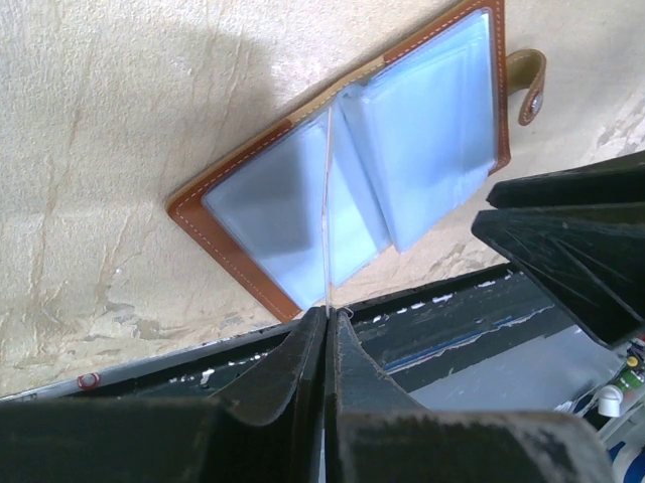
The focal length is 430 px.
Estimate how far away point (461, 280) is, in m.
0.320
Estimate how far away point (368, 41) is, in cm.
16.5
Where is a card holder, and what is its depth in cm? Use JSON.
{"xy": [408, 118], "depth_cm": 18.3}
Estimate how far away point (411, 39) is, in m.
0.168
